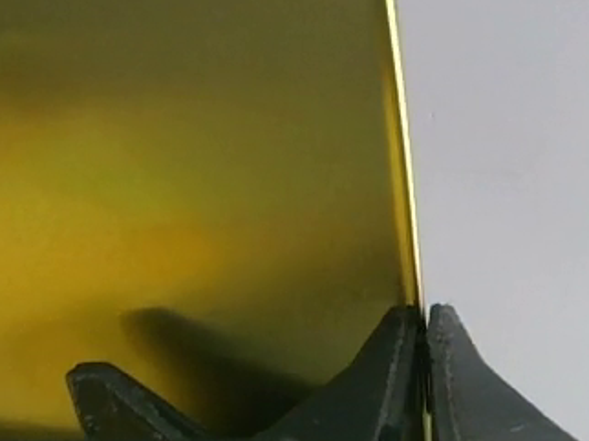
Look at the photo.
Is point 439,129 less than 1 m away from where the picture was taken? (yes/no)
Yes
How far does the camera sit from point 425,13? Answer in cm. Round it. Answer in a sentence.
The z-distance from the camera to point 425,13 is 66 cm.
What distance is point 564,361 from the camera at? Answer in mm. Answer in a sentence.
From the lens, point 564,361 is about 669 mm away.
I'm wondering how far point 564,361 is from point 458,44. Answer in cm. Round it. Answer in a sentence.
A string stretched from point 458,44 to point 564,361 would measure 32 cm.
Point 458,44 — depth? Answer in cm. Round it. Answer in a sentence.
In this image, the depth of point 458,44 is roughly 66 cm.
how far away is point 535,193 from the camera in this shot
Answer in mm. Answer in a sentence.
Point 535,193 sits 657 mm from the camera.
